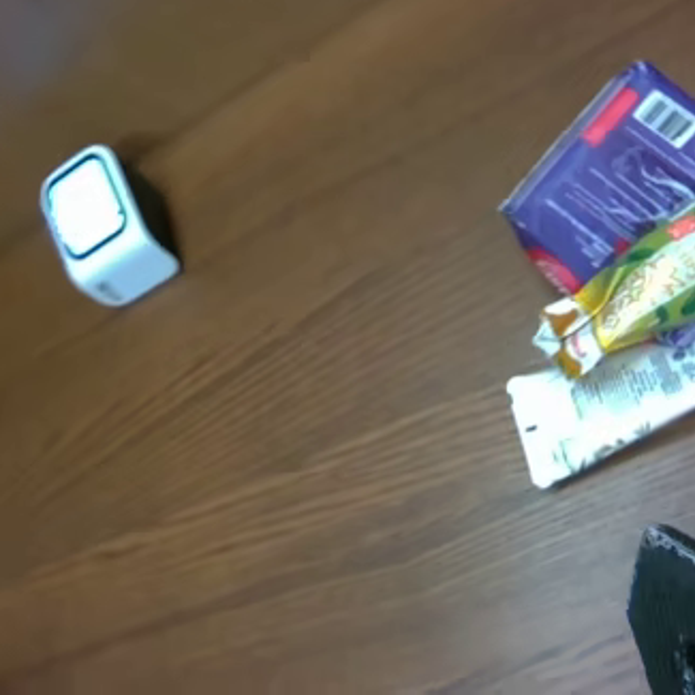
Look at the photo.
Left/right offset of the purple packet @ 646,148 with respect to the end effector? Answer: Right 8 in.
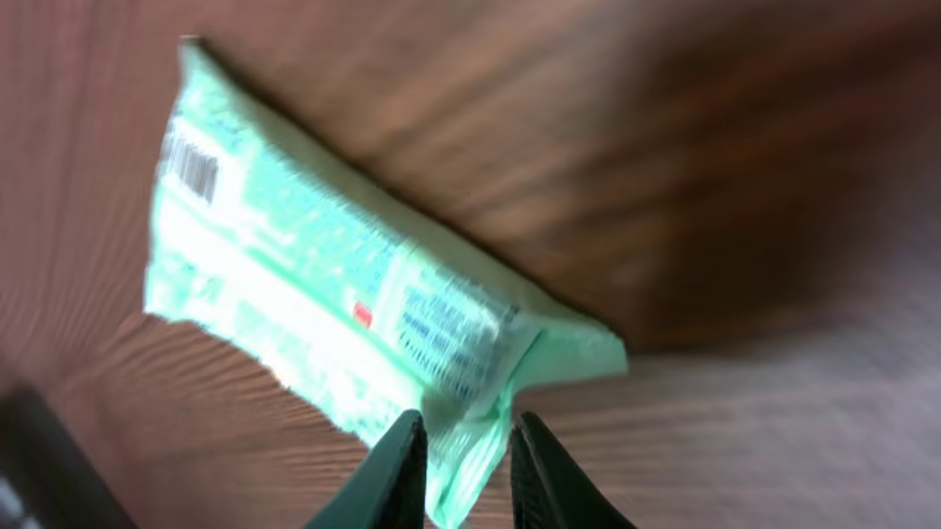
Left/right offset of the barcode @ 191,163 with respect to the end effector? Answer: Left 3 in.
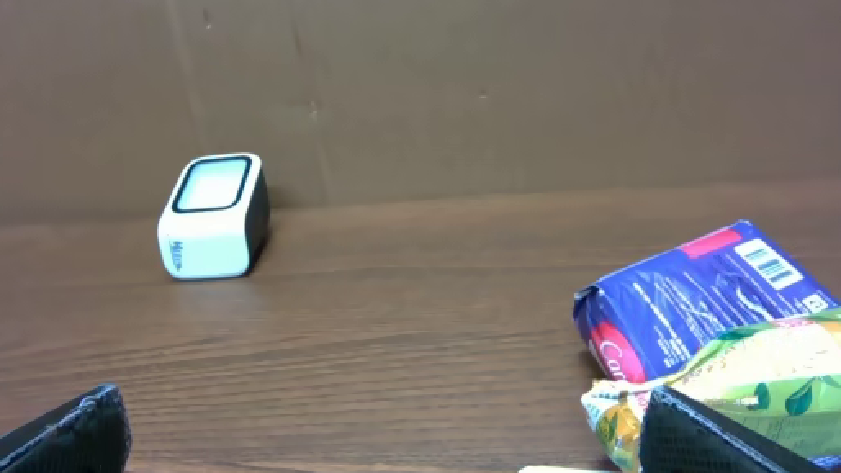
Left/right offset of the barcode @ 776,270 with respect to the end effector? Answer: Right 9 in.
